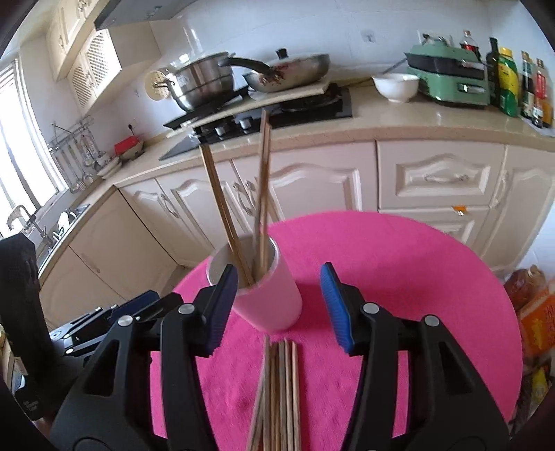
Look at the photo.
depth from camera for the pan located at <288, 71>
Use inches.
21.1 inches
Would you say the cup located at <264, 295> lies more than 5.3 inches from where the camera is? Reply YES or NO.
YES
Is the stove located at <293, 113> further away from the camera than the chopsticks located at <225, 211>? Reply YES or NO.
YES
Checking: how far is the white bowl located at <395, 87> from my camera right now? Use inches.
18.4 inches
Camera-to-steel pot located at <205, 83> range? Use inches.
26.1 inches
how far away is the spot at <269, 46> from the camera in this shot
Use inches.
31.0 inches
Tell which is farther away: the spot at <341, 151> or the spot at <251, 313>.
The spot at <341, 151>
What's the z-distance of the spot at <313, 269> from the camera? Use inches.
11.9 inches
